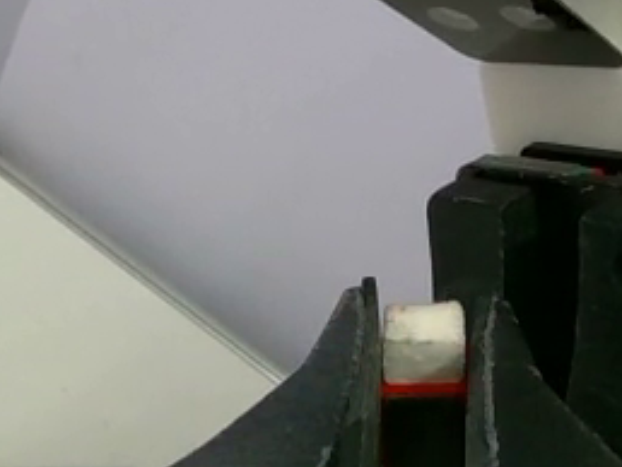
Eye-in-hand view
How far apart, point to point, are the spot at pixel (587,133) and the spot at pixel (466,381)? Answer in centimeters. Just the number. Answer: 8.3
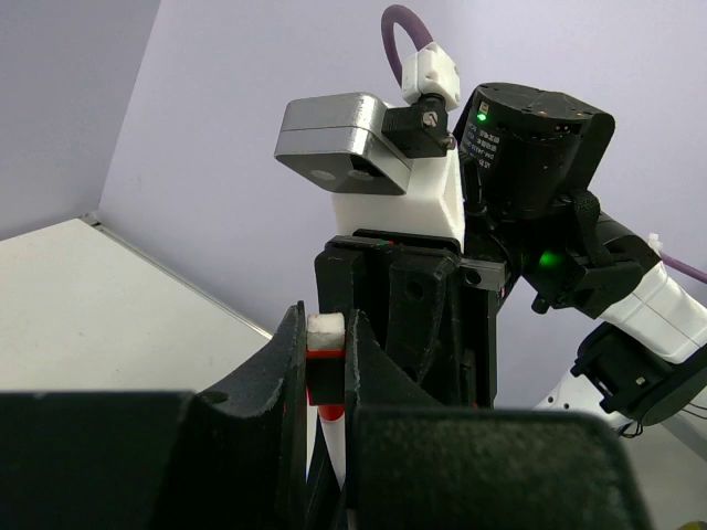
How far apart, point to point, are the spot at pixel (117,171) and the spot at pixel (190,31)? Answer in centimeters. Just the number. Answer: 29.3
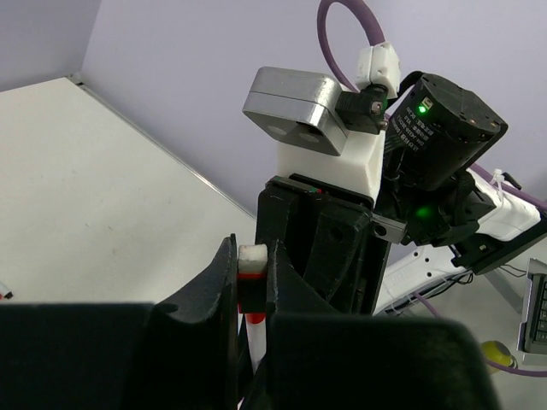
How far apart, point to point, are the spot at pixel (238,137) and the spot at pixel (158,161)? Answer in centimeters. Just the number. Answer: 19.2
